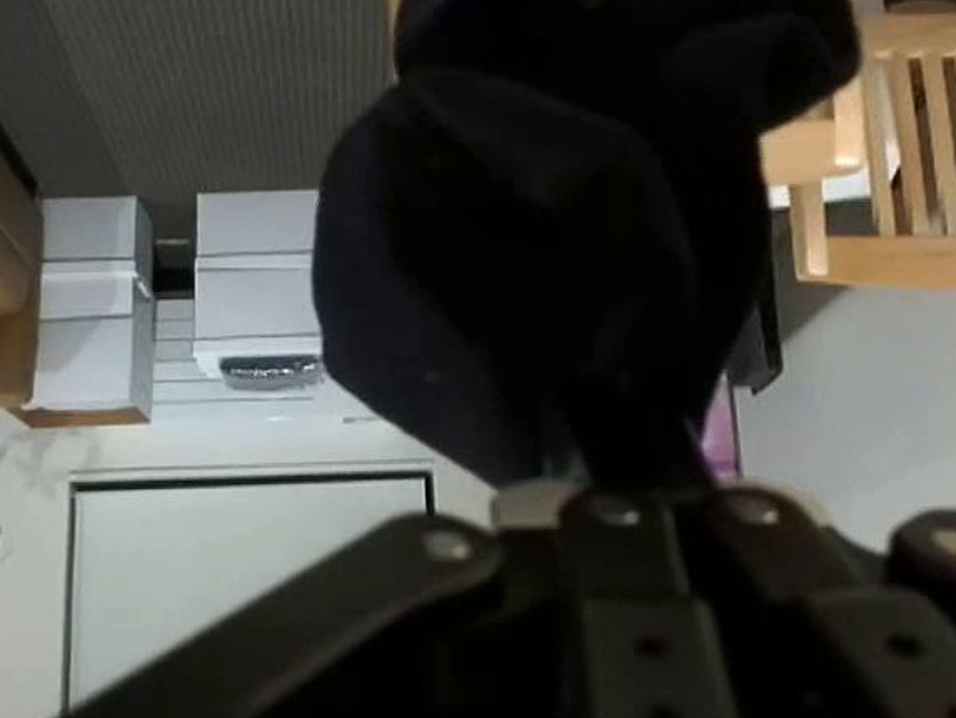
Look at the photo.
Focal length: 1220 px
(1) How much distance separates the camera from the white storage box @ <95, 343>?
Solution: 143.6 in
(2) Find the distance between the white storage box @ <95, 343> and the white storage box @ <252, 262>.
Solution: 20.6 in
